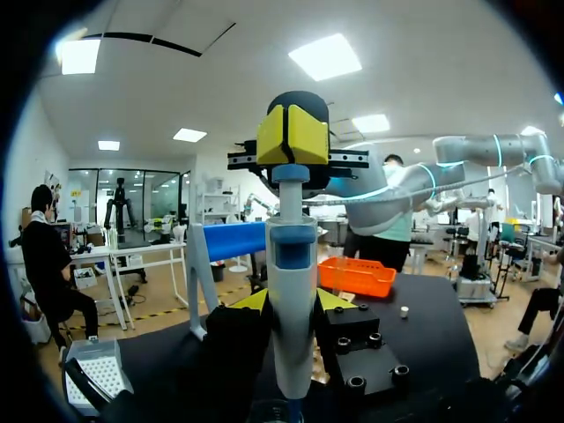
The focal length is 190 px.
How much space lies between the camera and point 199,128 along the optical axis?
2.958m

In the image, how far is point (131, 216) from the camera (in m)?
2.141

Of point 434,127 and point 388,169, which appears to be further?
point 434,127

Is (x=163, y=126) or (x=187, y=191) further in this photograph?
(x=187, y=191)

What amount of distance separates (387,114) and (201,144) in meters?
3.960

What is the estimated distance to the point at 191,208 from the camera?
450.9cm

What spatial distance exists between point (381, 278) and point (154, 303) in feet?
7.489

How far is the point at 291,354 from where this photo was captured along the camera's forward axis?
9.3 cm

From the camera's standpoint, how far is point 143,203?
4184 mm

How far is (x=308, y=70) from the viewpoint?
1.555 m

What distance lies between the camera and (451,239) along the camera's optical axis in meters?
3.244

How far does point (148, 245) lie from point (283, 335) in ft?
6.073

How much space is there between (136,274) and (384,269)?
3.513 m

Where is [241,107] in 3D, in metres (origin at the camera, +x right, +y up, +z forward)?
(-0.765, 1.747, 2.449)

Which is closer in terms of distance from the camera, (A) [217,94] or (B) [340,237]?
(A) [217,94]

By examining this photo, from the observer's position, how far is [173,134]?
117.62 inches

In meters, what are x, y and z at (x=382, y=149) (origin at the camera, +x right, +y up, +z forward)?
(2.144, 1.688, 3.833)
